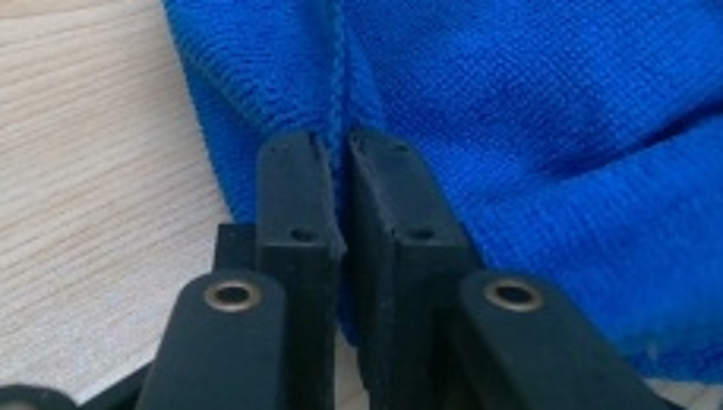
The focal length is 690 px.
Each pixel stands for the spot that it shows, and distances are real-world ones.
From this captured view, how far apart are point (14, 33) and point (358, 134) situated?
108 millimetres

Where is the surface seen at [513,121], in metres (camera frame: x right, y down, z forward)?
(0.031, -0.018, 0.147)

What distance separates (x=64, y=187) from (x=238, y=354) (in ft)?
0.341

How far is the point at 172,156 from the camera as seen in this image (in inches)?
6.11

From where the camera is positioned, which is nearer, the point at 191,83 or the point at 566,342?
the point at 566,342

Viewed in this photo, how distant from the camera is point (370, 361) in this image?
0.089 meters

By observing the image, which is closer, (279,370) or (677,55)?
(279,370)

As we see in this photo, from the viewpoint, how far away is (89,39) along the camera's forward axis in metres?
0.168

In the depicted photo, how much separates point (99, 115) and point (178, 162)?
24 millimetres

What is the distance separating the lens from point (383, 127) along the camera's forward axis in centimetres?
14.2

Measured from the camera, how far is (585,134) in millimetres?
145

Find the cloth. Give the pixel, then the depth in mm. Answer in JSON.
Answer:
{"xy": [617, 86], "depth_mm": 144}

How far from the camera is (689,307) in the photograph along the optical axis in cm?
10.9

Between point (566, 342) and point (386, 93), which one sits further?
point (386, 93)

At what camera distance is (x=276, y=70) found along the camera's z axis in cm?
14.5

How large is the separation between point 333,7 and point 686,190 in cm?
7.9

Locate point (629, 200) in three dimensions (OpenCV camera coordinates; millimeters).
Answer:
(45, -1, 124)

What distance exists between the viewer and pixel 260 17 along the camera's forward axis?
0.159 metres
